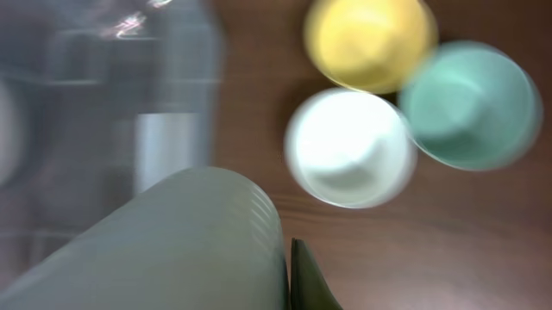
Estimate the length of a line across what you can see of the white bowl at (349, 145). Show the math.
True size: about 11.7 cm
Edges: (340, 206), (361, 92)
Size in the image = sqrt((361 - 340)^2 + (206 - 92)^2) = 116 px
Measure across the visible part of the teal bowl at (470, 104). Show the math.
True size: about 14.0 cm
Edges: (425, 64), (520, 156)
Size in the image = sqrt((520 - 425)^2 + (156 - 64)^2) = 132 px
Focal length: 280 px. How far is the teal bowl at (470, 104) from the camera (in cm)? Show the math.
Distance from the camera = focal length * true size / size in the image = 280 * 14.0 / 132 = 29.7 cm
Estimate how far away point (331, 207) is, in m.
0.322
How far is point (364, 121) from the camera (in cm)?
31.4
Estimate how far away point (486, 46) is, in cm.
30.9
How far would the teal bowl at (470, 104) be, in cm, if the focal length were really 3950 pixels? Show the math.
Distance from the camera = focal length * true size / size in the image = 3950 * 14.0 / 132 = 418.9 cm
